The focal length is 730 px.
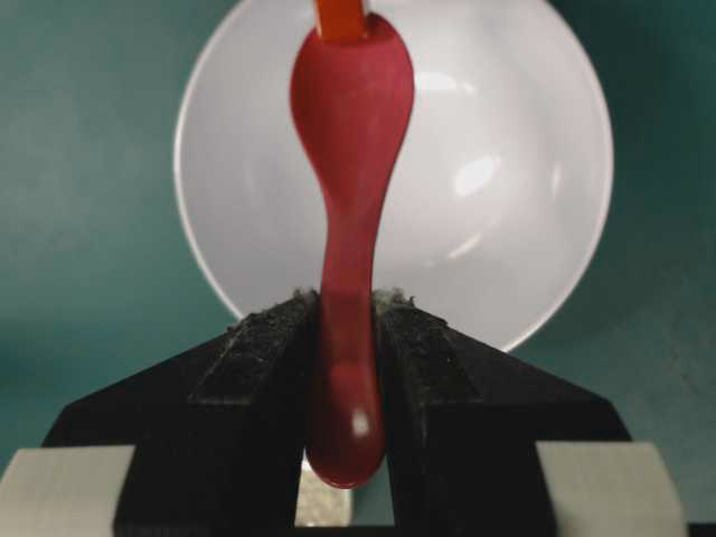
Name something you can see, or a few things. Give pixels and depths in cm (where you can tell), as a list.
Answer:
- red block [339,19]
- magenta-pink spoon [350,113]
- white bowl [503,168]: 28.8 cm

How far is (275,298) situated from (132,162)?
0.112 metres

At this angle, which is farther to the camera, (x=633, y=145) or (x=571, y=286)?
(x=633, y=145)

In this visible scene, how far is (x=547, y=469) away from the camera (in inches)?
2.96

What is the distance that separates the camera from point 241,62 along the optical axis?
0.265 meters

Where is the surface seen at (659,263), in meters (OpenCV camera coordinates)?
(0.126, -0.006, 0.300)

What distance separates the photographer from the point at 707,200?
292mm

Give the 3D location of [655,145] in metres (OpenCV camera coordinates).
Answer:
(0.121, -0.053, 0.291)

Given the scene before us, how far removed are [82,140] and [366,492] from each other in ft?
0.701

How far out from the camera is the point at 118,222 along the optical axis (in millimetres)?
346

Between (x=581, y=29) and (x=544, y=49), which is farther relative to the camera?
(x=581, y=29)

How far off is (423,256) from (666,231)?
100 mm

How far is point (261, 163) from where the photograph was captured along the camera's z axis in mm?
293

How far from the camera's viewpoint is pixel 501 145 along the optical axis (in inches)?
11.32

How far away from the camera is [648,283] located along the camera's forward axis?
30.3 cm

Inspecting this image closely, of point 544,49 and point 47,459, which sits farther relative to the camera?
point 544,49

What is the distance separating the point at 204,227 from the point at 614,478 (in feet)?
0.713

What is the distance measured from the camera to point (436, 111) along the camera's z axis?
0.972 ft
